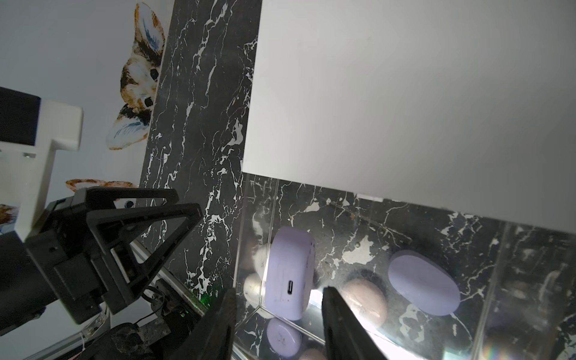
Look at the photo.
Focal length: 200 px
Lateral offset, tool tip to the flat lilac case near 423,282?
0.134 m to the right
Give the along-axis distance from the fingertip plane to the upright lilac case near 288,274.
0.056 m
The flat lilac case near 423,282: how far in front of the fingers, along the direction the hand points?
0.068 m
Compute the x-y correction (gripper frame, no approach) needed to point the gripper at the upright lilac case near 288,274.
0.007 m to the right / 0.051 m down
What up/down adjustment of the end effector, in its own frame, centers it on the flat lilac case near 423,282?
0.074 m down
